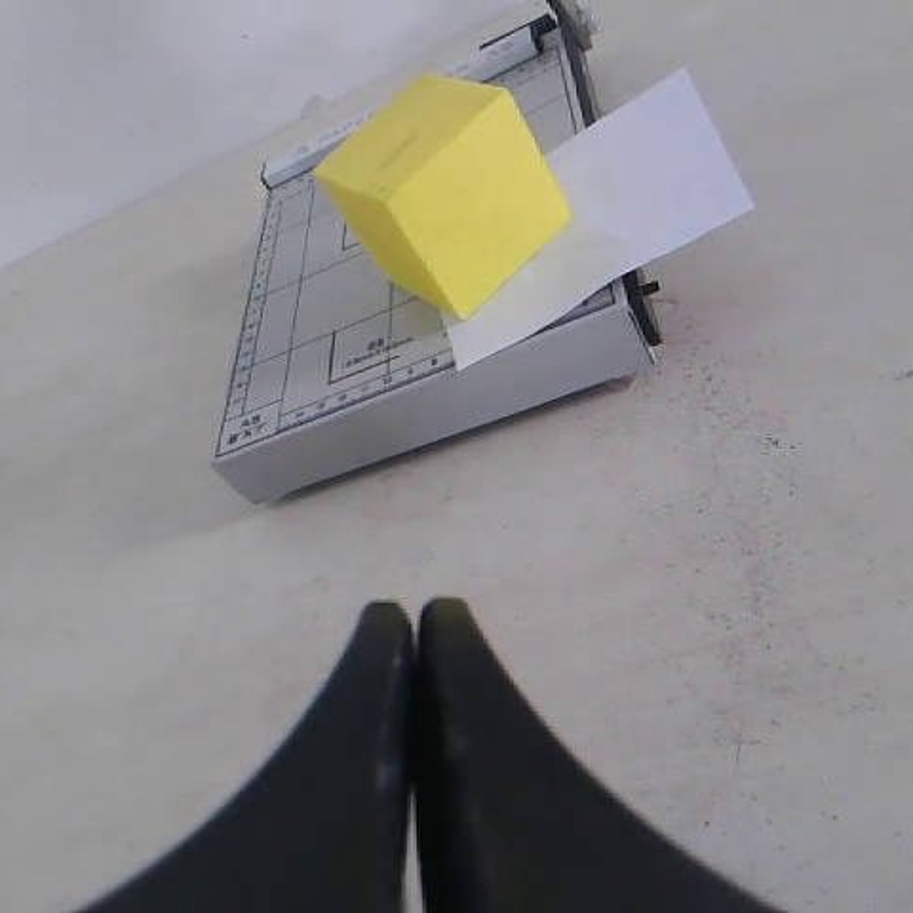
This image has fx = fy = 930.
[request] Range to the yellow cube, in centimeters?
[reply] 33.2
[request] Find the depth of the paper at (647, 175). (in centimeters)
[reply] 35.3
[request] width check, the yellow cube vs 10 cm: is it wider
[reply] Nope.
